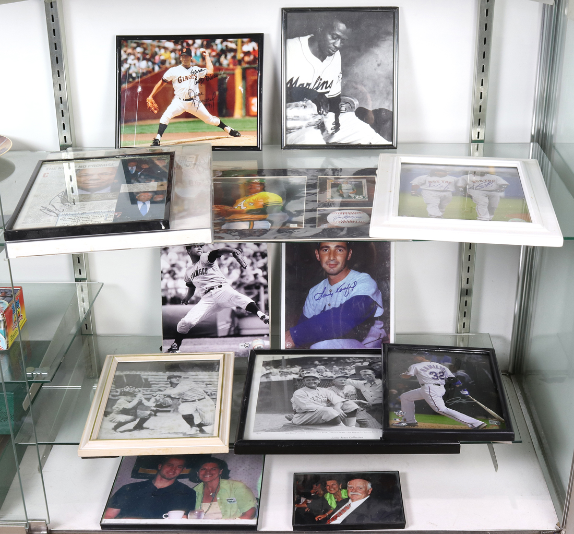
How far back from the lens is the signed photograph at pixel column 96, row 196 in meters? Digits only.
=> 1.47
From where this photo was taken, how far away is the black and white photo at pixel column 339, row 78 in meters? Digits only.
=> 1.68
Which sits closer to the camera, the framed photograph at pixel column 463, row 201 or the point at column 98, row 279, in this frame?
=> framed photograph at pixel column 463, row 201
